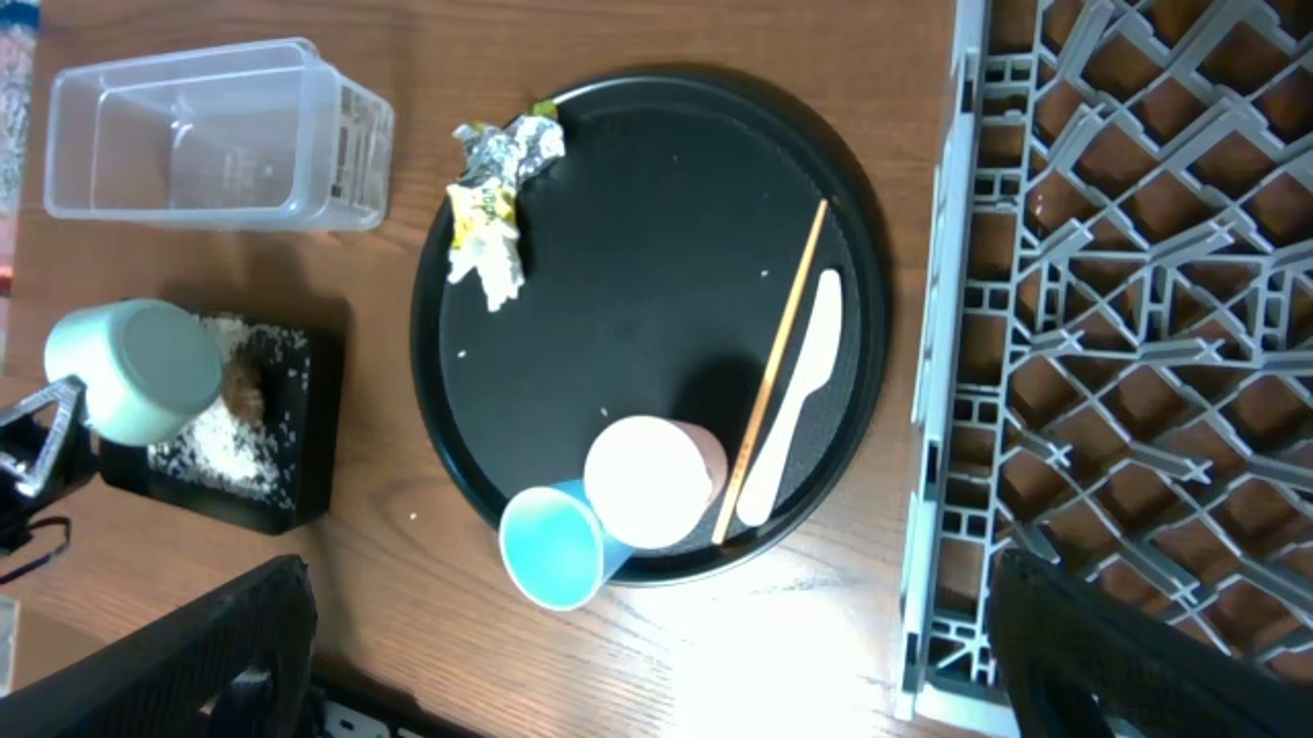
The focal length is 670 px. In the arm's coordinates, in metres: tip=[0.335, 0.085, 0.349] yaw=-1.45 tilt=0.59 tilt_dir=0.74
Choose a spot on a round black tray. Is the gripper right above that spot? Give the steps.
Round black tray: at (663, 216)
Where the gripper would land: (854, 443)
Error right in the image ≈ -0.130 m
Error up in the image ≈ 0.158 m
Image right, in the arm's axes = (cos(yaw), sin(yaw)) = (cos(-1.45), sin(-1.45)) = (0.121, -0.993)
Image up, in the arm's axes = (-sin(yaw), cos(yaw)) = (0.993, 0.121)
Move = error right × image right + error up × image up = -0.130 × (0.121, -0.993) + 0.158 × (0.993, 0.121) = (0.141, 0.148) m
New position = tip + move = (0.335, 0.085) + (0.141, 0.148) = (0.476, 0.233) m
Length of the move = √(0.141² + 0.148²) = 0.204 m
Lined up (within 0.02 m)? 0.204 ≥ 0.02, so no
